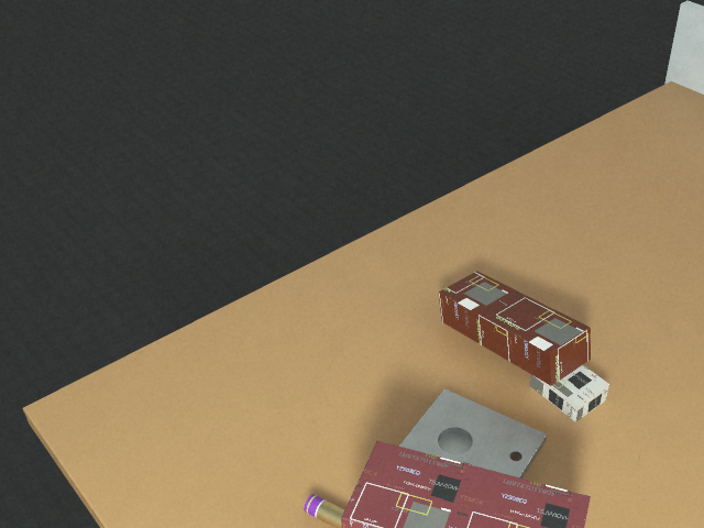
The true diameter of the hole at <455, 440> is 0.04 m.
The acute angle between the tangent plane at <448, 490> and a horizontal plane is 0 deg.
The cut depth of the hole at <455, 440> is 0.01 m.
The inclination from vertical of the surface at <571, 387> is 90 deg.
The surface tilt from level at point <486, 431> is 0 deg.
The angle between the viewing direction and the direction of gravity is 51 deg.
